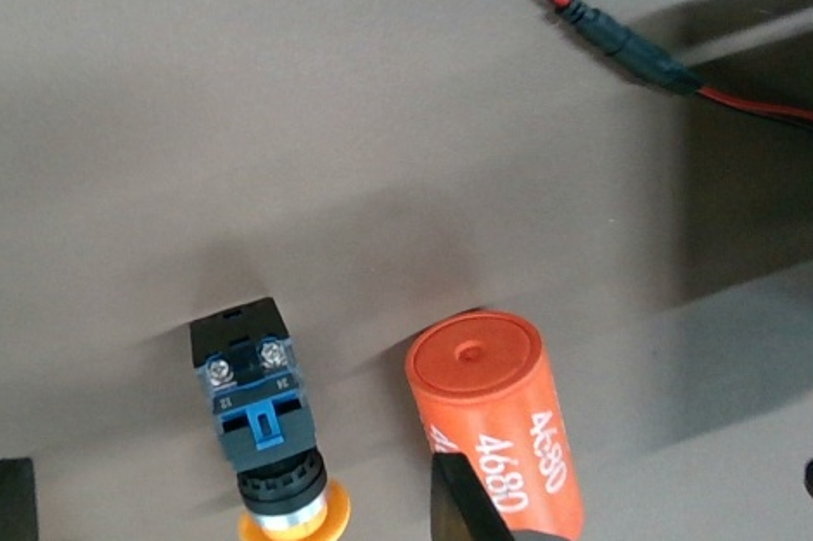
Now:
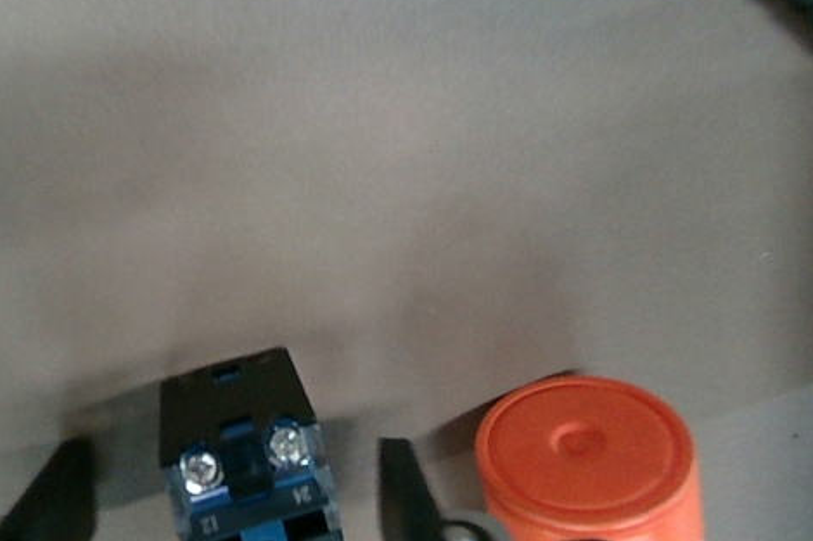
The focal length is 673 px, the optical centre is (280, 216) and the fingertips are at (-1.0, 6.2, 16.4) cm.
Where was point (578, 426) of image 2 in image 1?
[472, 343]
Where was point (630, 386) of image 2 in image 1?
[513, 316]
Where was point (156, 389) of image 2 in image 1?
[187, 327]
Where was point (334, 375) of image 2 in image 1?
[306, 315]
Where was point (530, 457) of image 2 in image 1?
[439, 365]
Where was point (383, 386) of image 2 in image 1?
[340, 321]
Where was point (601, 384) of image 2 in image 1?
[491, 315]
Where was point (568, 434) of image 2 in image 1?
[465, 349]
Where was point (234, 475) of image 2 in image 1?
[239, 370]
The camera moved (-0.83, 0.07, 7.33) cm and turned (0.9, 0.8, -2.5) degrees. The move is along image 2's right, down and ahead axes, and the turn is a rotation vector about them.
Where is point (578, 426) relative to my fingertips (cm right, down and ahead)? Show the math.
Same point in image 1: (472, 343)
Lens distortion: small
With the camera's turn undone = (472, 343) rotated by (-0.9, -0.8, 2.5) degrees = (457, 362)
Parallax in x = 457 - 578 = -121 px
Pixels from centre = 457 - 280 = 177 px
Depth = (focal length · move right - pixels from centre · move ahead) / parallax = (673 · (-0.83) - 177 · 7.33) / (-121) = (-558.59 - 1297.41) / (-121) = -1856 / (-121) = 15.3 cm
Right of the camera = (x - centre x) · depth / focal length = (578 - 280) · 15.3 / 673 = 6.8 cm
Down from the camera = (y - centre y) · depth / focal length = (426 - 216) · 15.3 / 673 = 4.8 cm
Offset = (right, down, depth) - fingertips = (6.8, 4.8, 15.3) - (-1.0, 6.2, 16.4) = (7.8, -1.4, -1.1) cm
Between the fingers? no
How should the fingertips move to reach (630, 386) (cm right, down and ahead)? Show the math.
Same point in image 1: (513, 316)
Lens distortion: small
With the camera's turn undone = (513, 316) rotated by (-0.9, -0.8, 2.5) degrees = (498, 336)
Parallax in x = 498 - 630 = -132 px
Pixels from centre = 498 - 280 = 218 px
Depth = (focal length · move right - pixels from centre · move ahead) / parallax = (673 · (-0.83) - 218 · 7.33) / (-132) = (-558.59 - 1597.94) / (-132) = -2156.53 / (-132) = 16.3 cm
Right of the camera = (x - centre x) · depth / focal length = (630 - 280) · 16.3 / 673 = 8.5 cm
Down from the camera = (y - centre y) · depth / focal length = (386 - 216) · 16.3 / 673 = 4.1 cm
Offset = (right, down, depth) - fingertips = (8.5, 4.1, 16.3) - (-1.0, 6.2, 16.4) = (9.5, -2.1, -0.1) cm
Between the fingers? no
